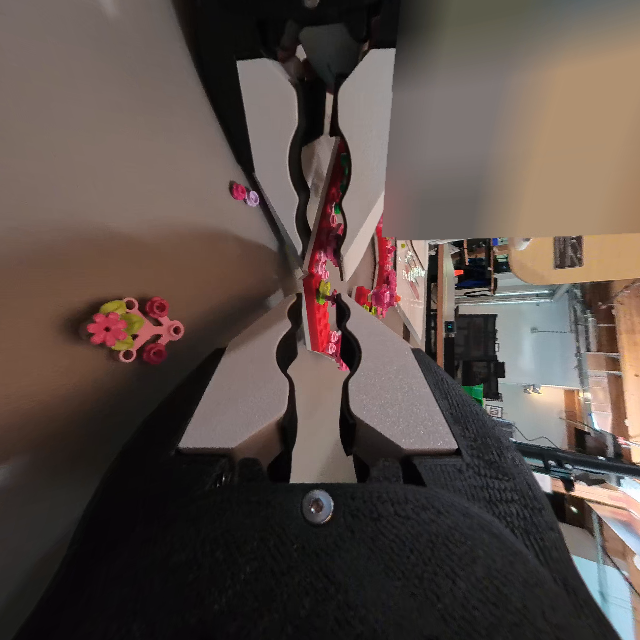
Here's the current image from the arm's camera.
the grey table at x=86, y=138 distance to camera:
3 inches
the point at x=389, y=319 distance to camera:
14 inches
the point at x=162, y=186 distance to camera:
4 inches
